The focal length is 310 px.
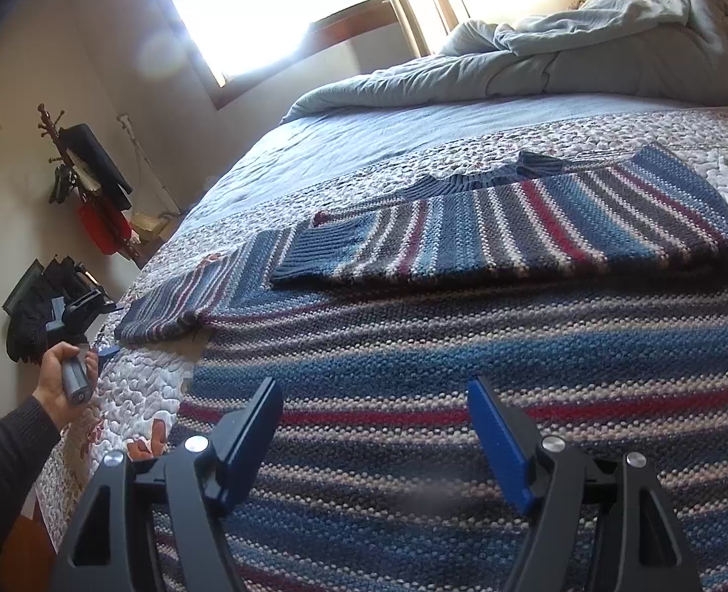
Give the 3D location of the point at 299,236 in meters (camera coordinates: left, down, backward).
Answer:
(0.081, -0.075, -0.382)

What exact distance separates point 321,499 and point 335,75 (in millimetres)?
2000

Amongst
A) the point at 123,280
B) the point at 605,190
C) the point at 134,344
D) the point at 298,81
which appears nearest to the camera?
the point at 605,190

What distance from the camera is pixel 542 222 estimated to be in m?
0.216

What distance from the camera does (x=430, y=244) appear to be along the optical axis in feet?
0.825

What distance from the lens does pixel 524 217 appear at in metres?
0.230

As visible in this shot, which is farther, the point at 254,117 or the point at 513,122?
the point at 254,117

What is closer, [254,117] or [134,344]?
[134,344]

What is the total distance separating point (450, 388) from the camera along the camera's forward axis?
154mm

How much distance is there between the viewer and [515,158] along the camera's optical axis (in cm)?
33.3

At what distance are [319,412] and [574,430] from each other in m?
0.140

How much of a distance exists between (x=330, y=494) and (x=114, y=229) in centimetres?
228.5

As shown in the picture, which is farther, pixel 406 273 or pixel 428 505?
pixel 406 273

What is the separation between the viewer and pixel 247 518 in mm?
140

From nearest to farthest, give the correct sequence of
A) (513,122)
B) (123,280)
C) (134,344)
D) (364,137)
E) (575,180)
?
1. (575,180)
2. (134,344)
3. (513,122)
4. (364,137)
5. (123,280)

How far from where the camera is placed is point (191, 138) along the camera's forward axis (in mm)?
1918

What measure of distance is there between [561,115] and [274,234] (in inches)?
20.16

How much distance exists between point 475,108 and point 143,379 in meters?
0.792

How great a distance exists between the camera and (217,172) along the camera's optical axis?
2.098 m

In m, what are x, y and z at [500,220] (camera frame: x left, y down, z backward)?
(-0.114, -0.064, -0.239)

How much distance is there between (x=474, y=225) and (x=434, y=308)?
9.7 centimetres

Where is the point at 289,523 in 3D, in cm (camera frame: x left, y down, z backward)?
(4.1, 12.1, -13.1)

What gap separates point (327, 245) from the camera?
1.057ft
